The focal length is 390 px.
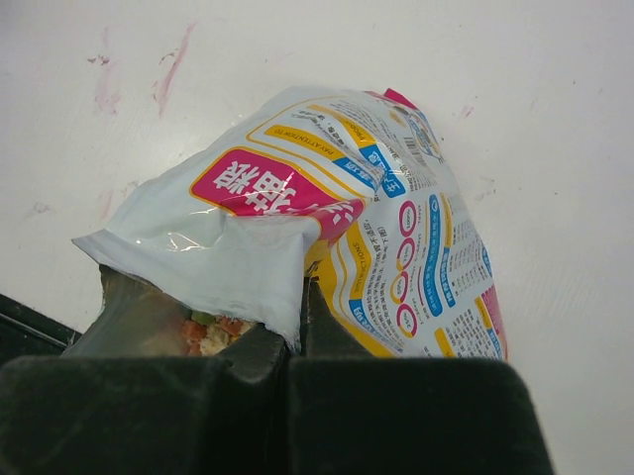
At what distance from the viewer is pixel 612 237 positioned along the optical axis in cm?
39.3

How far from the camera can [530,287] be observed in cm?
39.4

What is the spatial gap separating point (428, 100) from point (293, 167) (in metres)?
0.31

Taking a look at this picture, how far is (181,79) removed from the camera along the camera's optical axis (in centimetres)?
43.0

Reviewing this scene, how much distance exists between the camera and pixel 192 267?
136 mm

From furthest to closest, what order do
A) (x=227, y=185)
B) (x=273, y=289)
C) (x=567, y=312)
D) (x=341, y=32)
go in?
(x=341, y=32) → (x=567, y=312) → (x=227, y=185) → (x=273, y=289)

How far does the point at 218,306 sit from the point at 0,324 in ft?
1.46

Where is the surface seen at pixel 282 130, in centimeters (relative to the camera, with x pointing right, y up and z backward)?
(-1.7, 5.0, -17.8)

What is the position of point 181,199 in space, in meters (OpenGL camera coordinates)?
(-0.054, 0.016, -0.151)

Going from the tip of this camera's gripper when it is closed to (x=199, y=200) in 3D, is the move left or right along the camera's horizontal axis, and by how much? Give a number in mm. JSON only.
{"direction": "left", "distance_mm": 40}

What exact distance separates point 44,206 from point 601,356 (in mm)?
611

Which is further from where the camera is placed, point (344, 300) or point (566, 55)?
point (566, 55)

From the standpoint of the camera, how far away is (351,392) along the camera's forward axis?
3.2 centimetres

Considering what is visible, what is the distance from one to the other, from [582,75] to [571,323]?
260 mm

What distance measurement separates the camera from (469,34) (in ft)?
1.36

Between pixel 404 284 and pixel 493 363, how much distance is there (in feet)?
0.58

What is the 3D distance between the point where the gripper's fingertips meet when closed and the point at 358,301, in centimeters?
3.7

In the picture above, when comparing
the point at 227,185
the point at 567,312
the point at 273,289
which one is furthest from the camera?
the point at 567,312

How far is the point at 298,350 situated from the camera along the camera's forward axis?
0.282 feet

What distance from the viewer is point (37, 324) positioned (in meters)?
0.42

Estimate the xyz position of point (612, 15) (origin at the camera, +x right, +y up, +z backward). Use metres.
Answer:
(0.311, 0.238, -0.409)

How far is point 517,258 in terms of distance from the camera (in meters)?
0.40

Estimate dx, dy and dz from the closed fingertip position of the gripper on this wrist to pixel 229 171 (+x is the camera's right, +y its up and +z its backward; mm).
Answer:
(-31, 47, -9)

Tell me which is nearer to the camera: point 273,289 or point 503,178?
point 273,289

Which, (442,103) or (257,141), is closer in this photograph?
(257,141)

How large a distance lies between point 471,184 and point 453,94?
0.10 meters

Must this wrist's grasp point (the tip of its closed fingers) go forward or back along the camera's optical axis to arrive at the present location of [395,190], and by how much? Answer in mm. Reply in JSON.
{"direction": "forward", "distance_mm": 51}
